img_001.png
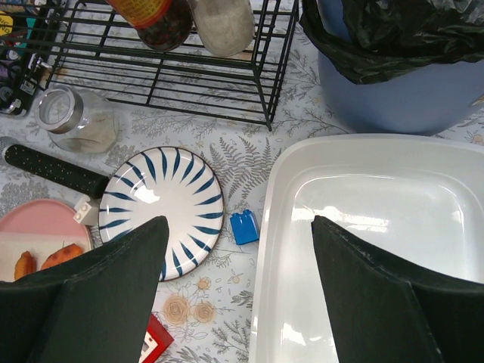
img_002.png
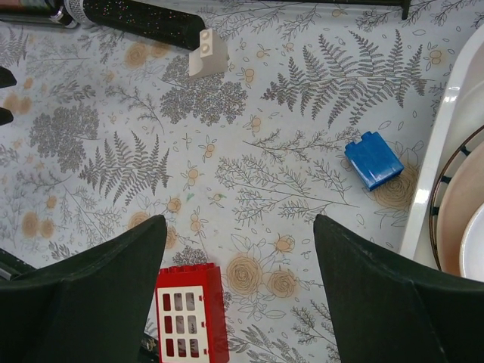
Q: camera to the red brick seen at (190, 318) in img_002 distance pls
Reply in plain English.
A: I'd estimate 0.291 meters.
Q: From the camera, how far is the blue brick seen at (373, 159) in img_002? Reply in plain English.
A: Estimated at 0.245 meters.
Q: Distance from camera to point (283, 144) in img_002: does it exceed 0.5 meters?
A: no
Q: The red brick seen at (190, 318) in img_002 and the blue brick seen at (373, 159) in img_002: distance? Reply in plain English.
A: It's about 0.226 meters.
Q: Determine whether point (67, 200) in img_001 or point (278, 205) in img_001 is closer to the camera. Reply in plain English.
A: Point (278, 205) in img_001 is closest.
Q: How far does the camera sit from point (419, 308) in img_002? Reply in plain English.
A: I'd say 0.062 meters.
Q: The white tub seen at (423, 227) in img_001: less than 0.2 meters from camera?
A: no
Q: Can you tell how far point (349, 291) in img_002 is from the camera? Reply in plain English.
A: Approximately 0.103 meters.
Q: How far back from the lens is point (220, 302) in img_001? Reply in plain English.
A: It's about 0.415 meters away.
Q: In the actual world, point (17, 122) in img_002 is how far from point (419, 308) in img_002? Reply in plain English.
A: approx 0.616 meters
